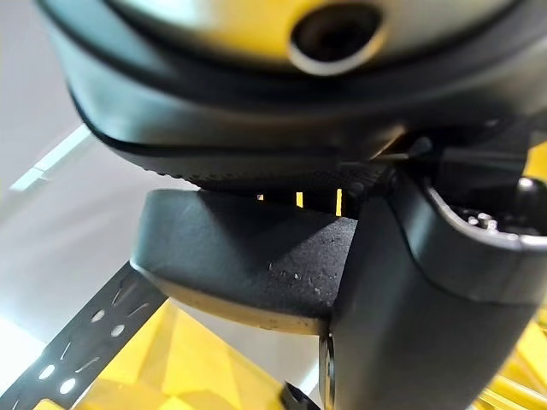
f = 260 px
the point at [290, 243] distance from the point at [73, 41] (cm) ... 7.5
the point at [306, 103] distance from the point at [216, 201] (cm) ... 6.1
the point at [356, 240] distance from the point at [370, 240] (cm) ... 0.7
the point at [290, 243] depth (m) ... 0.094
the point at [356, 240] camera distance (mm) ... 76
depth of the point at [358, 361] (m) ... 0.077
